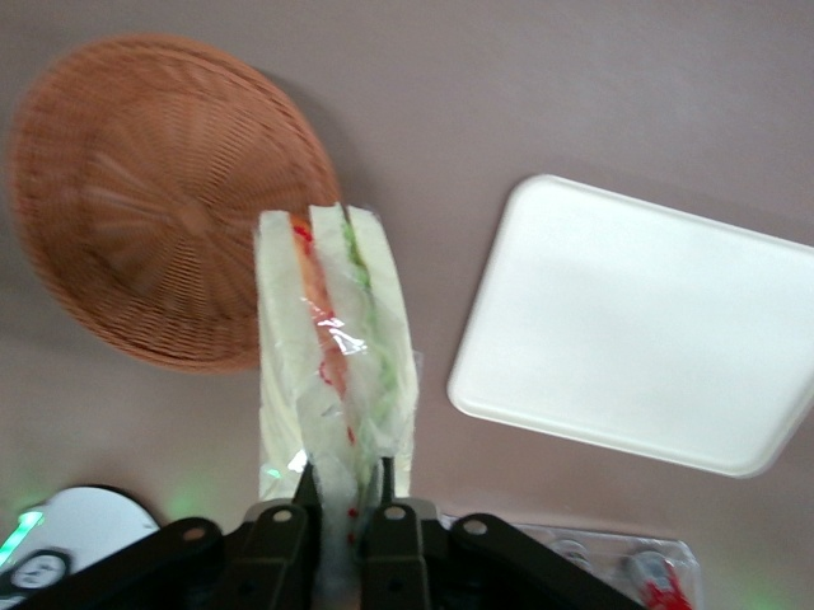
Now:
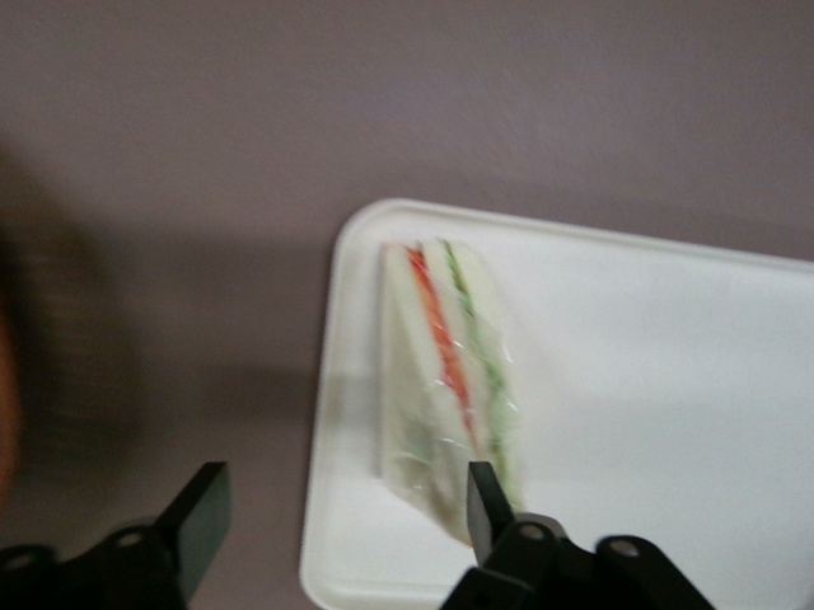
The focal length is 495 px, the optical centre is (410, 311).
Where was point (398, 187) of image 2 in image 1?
[550, 168]
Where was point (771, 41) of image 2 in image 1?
[796, 101]
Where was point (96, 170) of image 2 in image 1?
[384, 141]
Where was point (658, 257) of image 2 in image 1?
[699, 227]
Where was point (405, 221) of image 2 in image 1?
[550, 188]
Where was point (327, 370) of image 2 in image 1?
[489, 270]
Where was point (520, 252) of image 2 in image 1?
[615, 214]
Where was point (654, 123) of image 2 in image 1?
[712, 145]
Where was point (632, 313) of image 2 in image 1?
[676, 259]
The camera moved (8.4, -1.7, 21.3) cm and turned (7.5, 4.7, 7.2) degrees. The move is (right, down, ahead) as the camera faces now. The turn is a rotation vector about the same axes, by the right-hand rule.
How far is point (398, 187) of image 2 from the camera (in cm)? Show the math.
In image 1: (550, 168)
Lens distortion: small
Without the rotation = (550, 168) rotated by (-7.5, -4.7, -7.2) degrees = (490, 225)
Shift in x = 490 - 398 = 92 px
Pixels from centre = 490 - 410 = 80 px
Depth = (focal length * move right - pixels from centre * move ahead) / shift = (495 * 8.4 - 80 * 21.3) / 92 = (4158 - 1704) / 92 = 2454 / 92 = 26.7 cm
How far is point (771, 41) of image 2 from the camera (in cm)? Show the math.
In image 1: (796, 101)
Lens distortion: small
Without the rotation = (796, 101) rotated by (-7.5, -4.7, -7.2) degrees = (696, 144)
Shift in y = 144 - 41 = 103 px
Pixels from centre = 144 - 311 = -167 px
Depth = (focal length * move down - pixels from centre * move ahead) / shift = (495 * (-1.7) - (-167) * 21.3) / 103 = (-841.5 - (-3557.1)) / 103 = 2715.6 / 103 = 26.4 cm
